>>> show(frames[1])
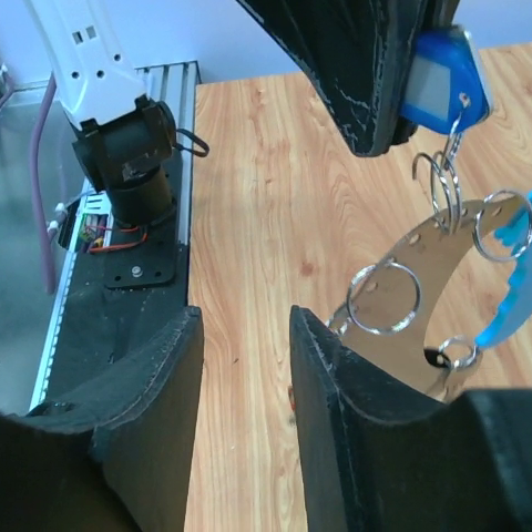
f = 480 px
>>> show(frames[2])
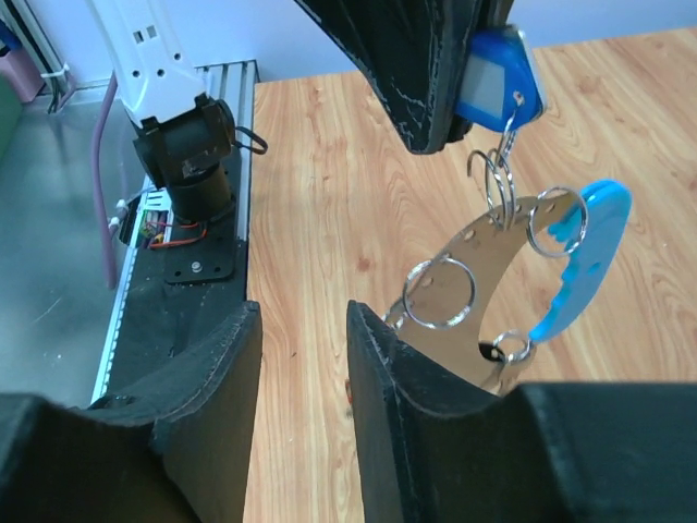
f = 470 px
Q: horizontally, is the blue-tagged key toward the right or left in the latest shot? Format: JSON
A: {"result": "right"}
